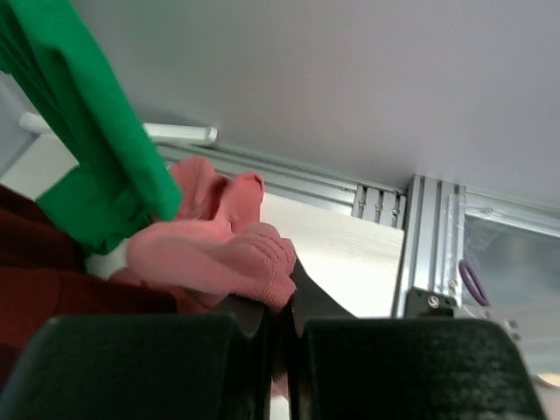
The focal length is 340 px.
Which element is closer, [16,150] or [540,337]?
[540,337]

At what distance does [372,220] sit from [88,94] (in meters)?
0.465

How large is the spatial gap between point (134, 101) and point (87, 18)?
0.161 meters

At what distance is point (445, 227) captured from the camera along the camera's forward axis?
0.552 m

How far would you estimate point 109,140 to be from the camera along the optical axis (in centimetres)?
24.1

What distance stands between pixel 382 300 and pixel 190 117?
47.7cm

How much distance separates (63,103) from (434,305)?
486mm

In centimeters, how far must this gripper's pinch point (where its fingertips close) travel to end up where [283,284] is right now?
5.3

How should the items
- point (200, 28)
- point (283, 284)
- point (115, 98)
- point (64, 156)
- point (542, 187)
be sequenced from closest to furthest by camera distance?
point (283, 284), point (115, 98), point (200, 28), point (542, 187), point (64, 156)

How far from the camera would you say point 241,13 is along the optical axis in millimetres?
450

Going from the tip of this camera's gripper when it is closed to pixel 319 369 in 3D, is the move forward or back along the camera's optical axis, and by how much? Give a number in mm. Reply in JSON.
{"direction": "back", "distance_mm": 117}

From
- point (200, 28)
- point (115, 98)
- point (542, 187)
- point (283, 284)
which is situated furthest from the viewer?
point (542, 187)

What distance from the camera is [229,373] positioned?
0.038m

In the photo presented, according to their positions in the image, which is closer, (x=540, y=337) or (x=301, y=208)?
(x=540, y=337)

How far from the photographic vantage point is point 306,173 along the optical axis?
640 mm

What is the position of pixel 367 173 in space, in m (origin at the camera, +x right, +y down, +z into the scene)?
(0.155, -0.071, 0.625)

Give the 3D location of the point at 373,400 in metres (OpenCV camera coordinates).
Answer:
(0.008, 0.016, 0.029)

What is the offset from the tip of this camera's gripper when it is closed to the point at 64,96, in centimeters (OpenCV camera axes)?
(-14.8, -9.7, 8.2)

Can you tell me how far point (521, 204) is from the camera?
0.572 metres

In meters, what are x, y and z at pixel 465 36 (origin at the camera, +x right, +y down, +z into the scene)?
(0.209, -0.201, 0.386)

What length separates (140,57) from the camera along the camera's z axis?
1.867 feet

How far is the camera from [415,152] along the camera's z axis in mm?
557

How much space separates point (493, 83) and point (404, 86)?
105mm

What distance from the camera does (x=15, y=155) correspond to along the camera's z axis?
0.633 m

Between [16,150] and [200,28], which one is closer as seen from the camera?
[200,28]

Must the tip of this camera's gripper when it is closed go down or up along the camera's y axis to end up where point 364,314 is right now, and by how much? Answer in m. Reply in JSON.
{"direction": "down", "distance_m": 0.128}

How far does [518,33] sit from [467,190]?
27.9cm
